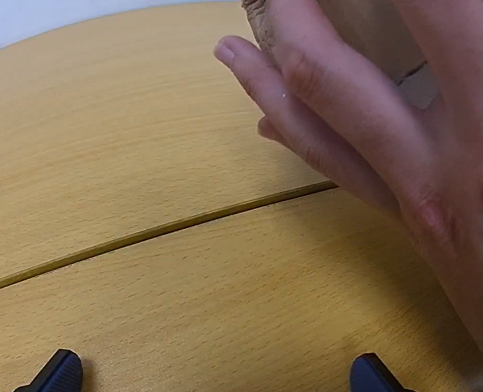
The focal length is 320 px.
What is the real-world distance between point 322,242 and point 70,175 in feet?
0.526

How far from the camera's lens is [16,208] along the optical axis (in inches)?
6.50

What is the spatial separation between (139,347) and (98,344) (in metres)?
0.019

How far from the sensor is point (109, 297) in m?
0.130

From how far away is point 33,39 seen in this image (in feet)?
1.839

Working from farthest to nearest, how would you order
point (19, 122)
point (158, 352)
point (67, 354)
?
point (19, 122) > point (158, 352) > point (67, 354)

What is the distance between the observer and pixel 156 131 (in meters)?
0.227

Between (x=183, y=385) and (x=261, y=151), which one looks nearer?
(x=183, y=385)

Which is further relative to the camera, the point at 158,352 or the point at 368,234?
the point at 368,234

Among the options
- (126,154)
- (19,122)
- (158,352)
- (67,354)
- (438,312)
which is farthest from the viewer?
(19,122)

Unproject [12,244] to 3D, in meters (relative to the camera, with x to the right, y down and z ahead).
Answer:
(-0.128, 0.021, 0.145)

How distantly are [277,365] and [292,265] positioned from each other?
0.167 ft

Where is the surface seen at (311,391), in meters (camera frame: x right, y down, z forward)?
(0.029, 0.075, 0.106)

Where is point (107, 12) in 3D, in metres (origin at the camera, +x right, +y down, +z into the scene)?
(-0.318, -0.489, 0.668)

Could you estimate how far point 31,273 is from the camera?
0.437ft

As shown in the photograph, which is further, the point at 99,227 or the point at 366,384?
the point at 99,227

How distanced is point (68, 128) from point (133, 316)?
0.181m

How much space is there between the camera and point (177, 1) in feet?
2.417

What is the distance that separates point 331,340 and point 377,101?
97 millimetres

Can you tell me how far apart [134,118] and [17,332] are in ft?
0.591

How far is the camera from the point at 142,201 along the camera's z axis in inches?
6.80

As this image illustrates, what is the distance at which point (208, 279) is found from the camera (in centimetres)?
14.1

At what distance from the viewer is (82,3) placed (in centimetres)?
62.0
